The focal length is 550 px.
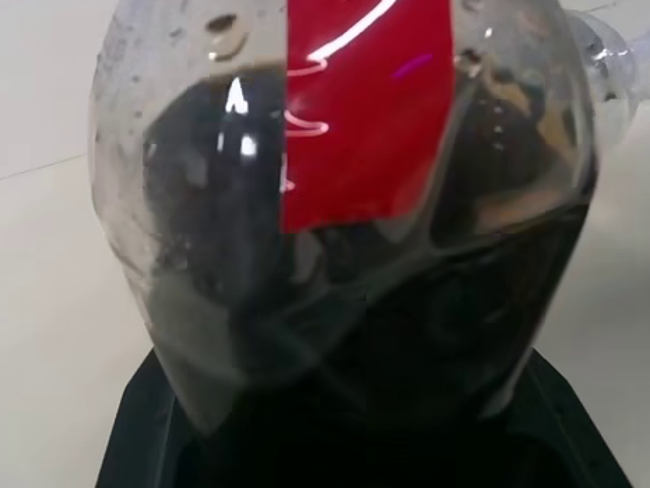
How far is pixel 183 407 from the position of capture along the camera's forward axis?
62 millimetres

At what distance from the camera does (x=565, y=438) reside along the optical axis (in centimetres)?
6.8

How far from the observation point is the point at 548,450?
67mm

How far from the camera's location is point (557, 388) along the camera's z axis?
0.075m

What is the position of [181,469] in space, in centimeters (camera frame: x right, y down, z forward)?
(-1.6, 2.5, 6.0)

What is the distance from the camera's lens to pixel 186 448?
0.061 m

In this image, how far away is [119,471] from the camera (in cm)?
6.2

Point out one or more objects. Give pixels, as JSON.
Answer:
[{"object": "drink", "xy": [389, 311]}, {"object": "red label strip", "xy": [368, 44]}]

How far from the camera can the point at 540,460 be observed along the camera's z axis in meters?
0.068

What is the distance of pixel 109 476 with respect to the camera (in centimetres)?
6.2
